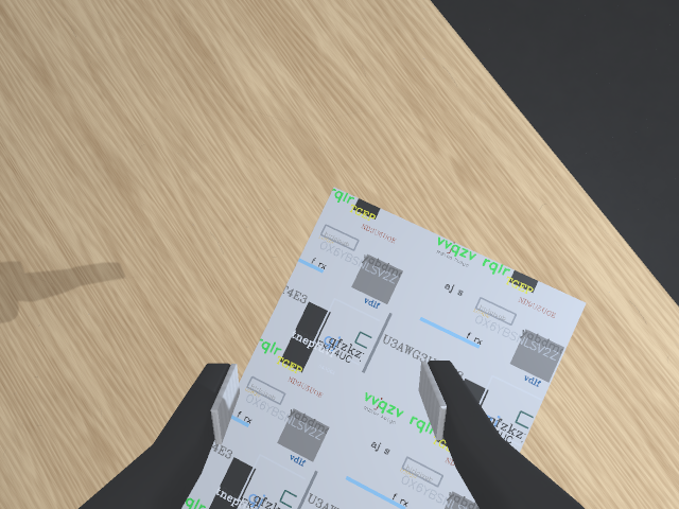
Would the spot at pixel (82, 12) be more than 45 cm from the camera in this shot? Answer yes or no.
no

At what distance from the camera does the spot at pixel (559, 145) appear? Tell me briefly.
About 103.3 cm.

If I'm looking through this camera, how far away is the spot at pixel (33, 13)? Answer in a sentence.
It's about 29.5 cm away.

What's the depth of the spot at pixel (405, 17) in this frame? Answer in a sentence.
I'd estimate 27.7 cm.

